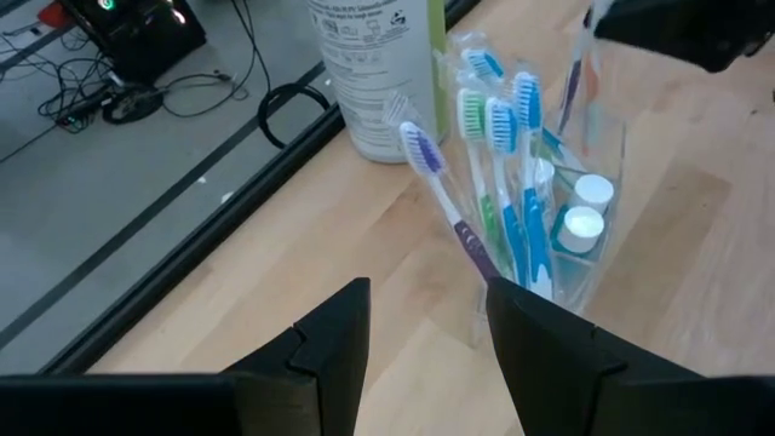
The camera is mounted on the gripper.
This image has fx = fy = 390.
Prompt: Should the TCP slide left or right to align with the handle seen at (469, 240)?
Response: Right

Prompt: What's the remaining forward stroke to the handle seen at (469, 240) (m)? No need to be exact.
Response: 0.12 m

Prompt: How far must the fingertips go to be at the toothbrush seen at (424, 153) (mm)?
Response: 103 mm

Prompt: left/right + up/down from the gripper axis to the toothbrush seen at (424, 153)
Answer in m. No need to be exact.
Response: 0.01 m to the right, 0.02 m up

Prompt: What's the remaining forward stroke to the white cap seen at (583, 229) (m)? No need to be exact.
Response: 0.12 m

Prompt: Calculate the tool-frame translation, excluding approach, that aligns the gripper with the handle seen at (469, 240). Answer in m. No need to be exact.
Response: 0.04 m to the right, 0.03 m down

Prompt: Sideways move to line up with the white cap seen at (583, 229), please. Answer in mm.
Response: 103 mm to the right

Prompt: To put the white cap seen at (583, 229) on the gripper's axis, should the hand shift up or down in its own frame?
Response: Down

